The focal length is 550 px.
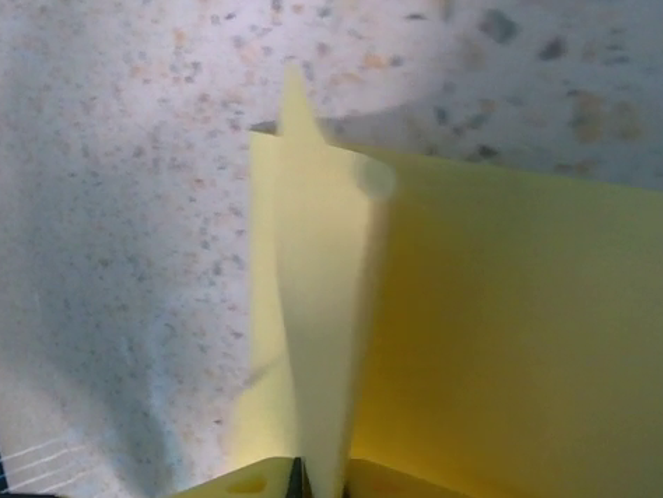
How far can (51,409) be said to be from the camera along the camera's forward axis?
1.009 ft

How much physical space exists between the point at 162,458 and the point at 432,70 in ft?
0.522

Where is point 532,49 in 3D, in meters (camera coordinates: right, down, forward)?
(0.023, -0.023, 0.065)

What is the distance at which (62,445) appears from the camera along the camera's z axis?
0.996ft

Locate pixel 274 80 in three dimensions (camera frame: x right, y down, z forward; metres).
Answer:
(-0.010, -0.031, 0.101)

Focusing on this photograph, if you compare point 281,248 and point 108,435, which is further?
point 108,435

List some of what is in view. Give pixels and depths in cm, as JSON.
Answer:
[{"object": "speckled counter", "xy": [111, 151], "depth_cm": 16.5}, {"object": "paper plane", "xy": [322, 291], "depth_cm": 9.7}]

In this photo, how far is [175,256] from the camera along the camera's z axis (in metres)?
0.145

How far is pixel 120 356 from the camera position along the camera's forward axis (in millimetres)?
194

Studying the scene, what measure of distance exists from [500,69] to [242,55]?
5.6cm

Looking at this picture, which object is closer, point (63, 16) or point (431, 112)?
point (431, 112)

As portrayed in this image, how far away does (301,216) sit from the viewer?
0.100 meters

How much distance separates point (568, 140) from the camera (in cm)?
6.4

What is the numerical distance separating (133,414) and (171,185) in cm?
10.2

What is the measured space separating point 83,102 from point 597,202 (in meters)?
0.164

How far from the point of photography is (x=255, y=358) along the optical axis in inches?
4.83

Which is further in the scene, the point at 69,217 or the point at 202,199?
the point at 69,217

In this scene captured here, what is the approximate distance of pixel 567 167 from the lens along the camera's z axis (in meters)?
0.064
